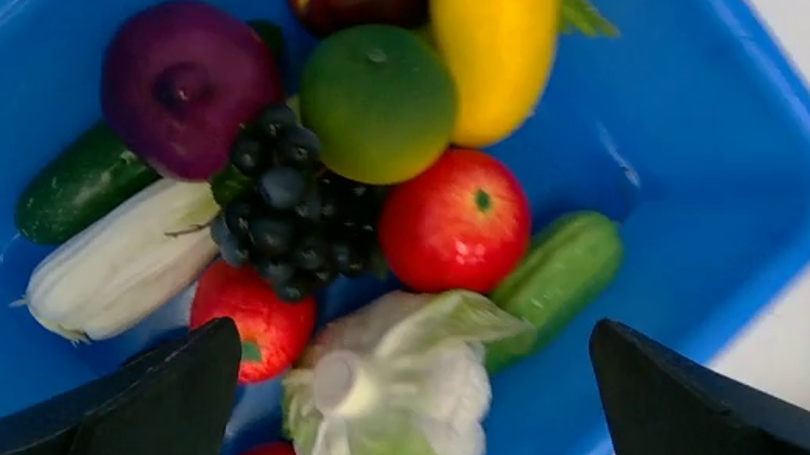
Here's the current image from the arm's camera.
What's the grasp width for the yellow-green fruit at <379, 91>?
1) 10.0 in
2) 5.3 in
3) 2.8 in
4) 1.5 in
3) 2.8 in
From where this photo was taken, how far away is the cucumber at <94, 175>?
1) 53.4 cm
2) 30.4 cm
2) 30.4 cm
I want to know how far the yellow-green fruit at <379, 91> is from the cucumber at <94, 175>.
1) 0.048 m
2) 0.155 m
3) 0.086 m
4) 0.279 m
2) 0.155 m
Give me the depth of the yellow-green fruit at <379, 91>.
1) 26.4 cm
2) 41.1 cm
1) 26.4 cm
